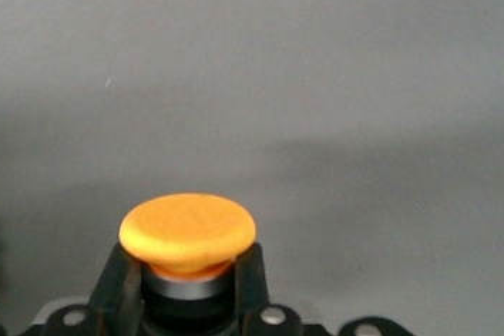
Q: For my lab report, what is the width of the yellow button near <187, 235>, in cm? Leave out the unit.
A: 4
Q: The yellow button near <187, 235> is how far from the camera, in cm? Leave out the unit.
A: 15
